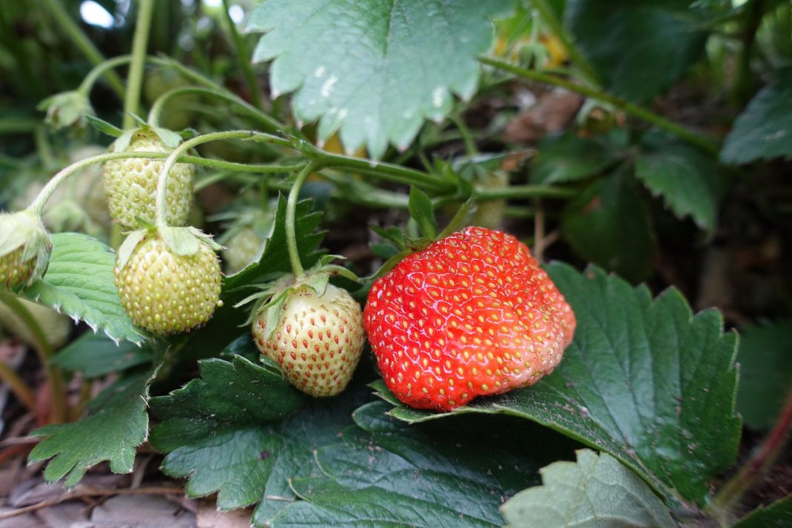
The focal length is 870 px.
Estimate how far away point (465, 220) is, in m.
0.190
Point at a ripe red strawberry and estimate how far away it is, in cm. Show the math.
Pixel: (466, 321)
Endpoints: (371, 343), (563, 297)
Apparent size = sqrt((563 - 371)^2 + (343 - 297)^2) = 197 px
Actual size: about 3.8 cm
Distance from the camera = focal length * actual size / apparent size = 870 * 3.8 / 197 = 16.8 cm
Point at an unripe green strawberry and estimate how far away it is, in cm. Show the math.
Pixel: (314, 339)
Endpoints: (304, 285), (326, 395)
Apparent size = sqrt((326 - 304)^2 + (395 - 285)^2) = 112 px
Actual size: about 2.2 cm
Distance from the camera = focal length * actual size / apparent size = 870 * 2.2 / 112 = 17.1 cm
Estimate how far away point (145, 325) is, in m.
0.160
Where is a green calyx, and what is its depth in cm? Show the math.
Pixel: (290, 286)
Endpoints: (246, 321), (342, 258)
Apparent size = sqrt((342 - 246)^2 + (321 - 258)^2) = 115 px
Actual size: about 2.3 cm
Distance from the camera = focal length * actual size / apparent size = 870 * 2.3 / 115 = 17.4 cm
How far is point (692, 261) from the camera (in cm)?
27.8
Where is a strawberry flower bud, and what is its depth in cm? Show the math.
Pixel: (67, 109)
Endpoints: (38, 109), (92, 109)
Apparent size = 92 - 38 = 54 px
Actual size: about 1.3 cm
Distance from the camera = focal length * actual size / apparent size = 870 * 1.3 / 54 = 20.9 cm
